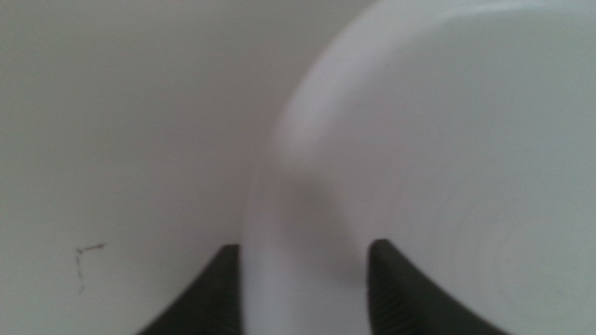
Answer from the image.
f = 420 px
The segment joining the point at column 142, row 16 and the bare table at column 113, row 121 has a length of 3.5 cm.
Measured from the camera, the closer of the bare table at column 113, row 121 and the point at column 548, row 161 is the bare table at column 113, row 121.
The 3D distance between the point at column 371, row 172 and the point at column 433, row 232 comes to 3.0 cm.
Along the camera's viewing axis, the point at column 142, row 16 is 13.3 cm out.
The picture puts the point at column 433, row 232 at a depth of 14.6 cm.
The estimated depth of the point at column 326, row 43 from the camera is 14.2 cm.
Judging by eye, the point at column 371, row 172 is 14.4 cm from the camera.
The camera depth at the point at column 333, row 157 is 14.2 cm.
